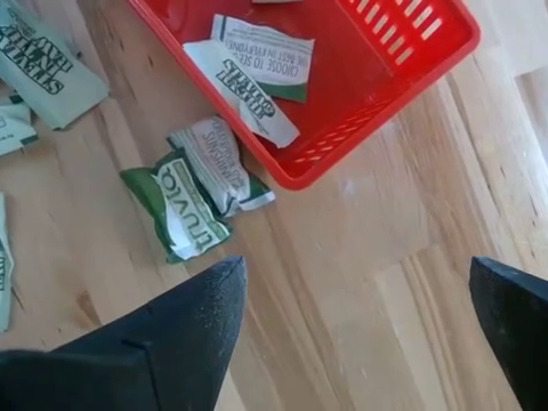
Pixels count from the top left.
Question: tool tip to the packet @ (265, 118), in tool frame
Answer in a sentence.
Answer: The fingertips need to go 42 millimeters to the left, 32 millimeters up and 89 millimeters forward.

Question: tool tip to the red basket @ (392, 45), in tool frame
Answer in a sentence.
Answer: The fingertips need to go 24 millimeters to the right, 67 millimeters up and 122 millimeters forward.

